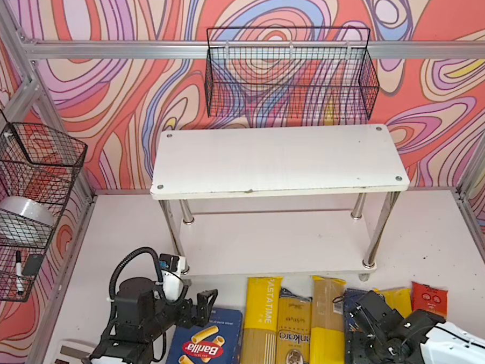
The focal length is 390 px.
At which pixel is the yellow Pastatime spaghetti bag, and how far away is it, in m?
(259, 344), 0.892 m
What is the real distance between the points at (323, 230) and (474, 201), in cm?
54.7
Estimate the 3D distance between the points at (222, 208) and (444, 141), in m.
0.688
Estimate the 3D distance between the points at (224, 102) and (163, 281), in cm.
54.7
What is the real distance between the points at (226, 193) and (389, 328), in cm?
37.9
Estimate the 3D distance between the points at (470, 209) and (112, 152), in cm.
112.6
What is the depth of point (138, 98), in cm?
103.7
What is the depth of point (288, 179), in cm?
77.4
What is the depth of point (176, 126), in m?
1.107
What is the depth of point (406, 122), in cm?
110.9
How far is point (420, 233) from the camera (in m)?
1.136
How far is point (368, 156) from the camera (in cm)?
82.6
